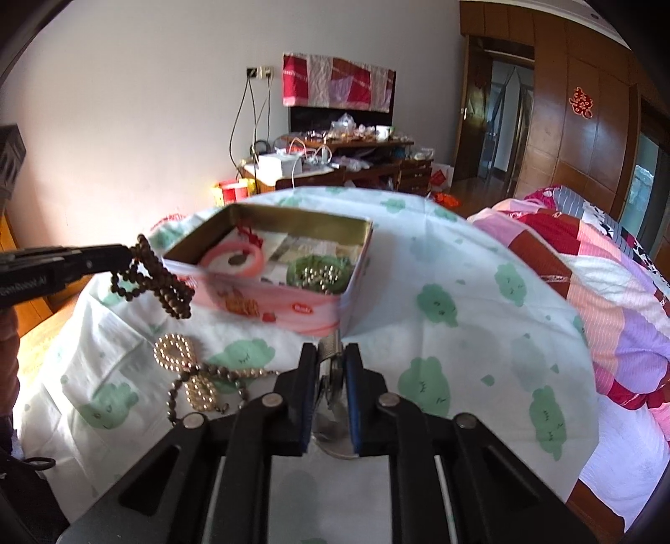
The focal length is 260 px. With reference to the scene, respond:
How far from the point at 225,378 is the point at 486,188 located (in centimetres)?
381.2

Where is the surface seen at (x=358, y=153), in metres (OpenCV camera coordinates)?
(0.213, -0.895, 1.580)

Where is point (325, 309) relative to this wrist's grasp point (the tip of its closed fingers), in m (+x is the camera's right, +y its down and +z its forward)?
(-0.002, -0.018, 0.064)

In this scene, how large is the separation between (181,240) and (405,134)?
7.719 ft

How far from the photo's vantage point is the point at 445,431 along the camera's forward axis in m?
0.062

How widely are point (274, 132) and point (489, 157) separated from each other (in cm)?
377.1

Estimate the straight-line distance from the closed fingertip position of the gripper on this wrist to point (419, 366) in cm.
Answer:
10.0

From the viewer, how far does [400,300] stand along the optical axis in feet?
0.826

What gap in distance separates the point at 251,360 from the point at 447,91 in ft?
10.123

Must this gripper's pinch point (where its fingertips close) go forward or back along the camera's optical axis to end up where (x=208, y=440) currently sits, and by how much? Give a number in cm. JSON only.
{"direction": "back", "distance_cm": 7.0}

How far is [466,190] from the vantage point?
2.628 m

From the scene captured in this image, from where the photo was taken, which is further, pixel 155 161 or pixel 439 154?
pixel 439 154

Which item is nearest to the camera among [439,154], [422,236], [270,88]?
[422,236]

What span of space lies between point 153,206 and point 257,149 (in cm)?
73.1

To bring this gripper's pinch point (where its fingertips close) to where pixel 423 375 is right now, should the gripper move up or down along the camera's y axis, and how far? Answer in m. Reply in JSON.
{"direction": "down", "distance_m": 0.035}

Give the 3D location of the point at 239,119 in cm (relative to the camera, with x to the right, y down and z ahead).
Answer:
(-52.3, -99.0, 123.2)

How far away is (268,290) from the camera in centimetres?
19.9

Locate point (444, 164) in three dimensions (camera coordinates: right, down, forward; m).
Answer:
(1.393, -1.429, 2.575)

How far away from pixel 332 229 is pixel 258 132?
4.654 ft

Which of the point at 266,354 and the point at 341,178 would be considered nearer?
the point at 266,354

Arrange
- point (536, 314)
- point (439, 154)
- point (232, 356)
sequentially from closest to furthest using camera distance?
point (232, 356)
point (536, 314)
point (439, 154)

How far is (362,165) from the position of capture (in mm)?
1437

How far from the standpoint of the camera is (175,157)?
115.1cm

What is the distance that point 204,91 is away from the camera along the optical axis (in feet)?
3.319

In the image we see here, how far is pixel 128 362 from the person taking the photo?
0.545 feet

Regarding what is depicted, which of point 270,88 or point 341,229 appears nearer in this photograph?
point 341,229

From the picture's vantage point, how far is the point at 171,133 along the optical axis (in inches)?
41.61
